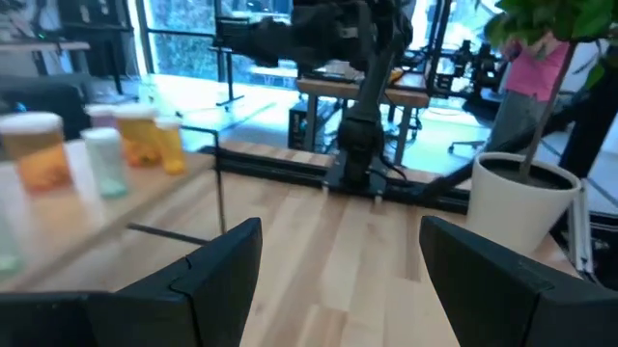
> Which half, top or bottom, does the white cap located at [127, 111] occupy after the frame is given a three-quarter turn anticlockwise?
top
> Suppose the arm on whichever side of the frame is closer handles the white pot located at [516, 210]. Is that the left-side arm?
no
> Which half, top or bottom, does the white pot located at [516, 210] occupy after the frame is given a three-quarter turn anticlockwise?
bottom
